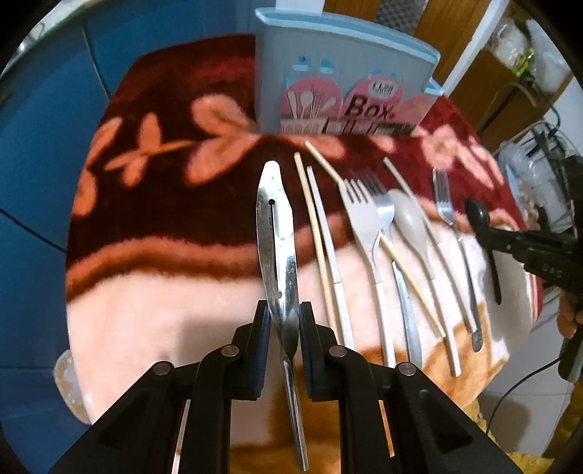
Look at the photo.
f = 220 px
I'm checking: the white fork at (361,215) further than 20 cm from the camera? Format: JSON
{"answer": false}
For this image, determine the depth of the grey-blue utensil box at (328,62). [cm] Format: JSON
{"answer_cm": 10.9}
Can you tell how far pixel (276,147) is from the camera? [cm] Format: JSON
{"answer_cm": 16.5}
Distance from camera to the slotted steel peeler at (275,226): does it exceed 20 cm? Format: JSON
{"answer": false}
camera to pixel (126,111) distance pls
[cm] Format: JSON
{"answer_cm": 17.3}
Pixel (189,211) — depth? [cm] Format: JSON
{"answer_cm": 14.1}
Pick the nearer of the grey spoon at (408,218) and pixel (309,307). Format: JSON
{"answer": "pixel (309,307)"}
